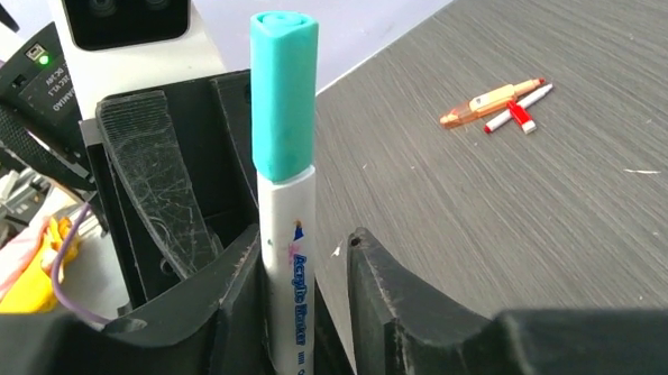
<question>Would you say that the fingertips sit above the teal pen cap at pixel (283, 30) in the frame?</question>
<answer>Nope.</answer>
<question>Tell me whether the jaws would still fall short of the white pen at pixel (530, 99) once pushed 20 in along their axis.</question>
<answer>Nope.</answer>
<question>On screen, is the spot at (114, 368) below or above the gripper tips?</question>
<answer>Below.</answer>
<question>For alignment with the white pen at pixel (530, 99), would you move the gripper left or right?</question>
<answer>right</answer>
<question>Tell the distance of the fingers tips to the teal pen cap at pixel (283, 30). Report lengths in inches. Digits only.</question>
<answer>3.2</answer>
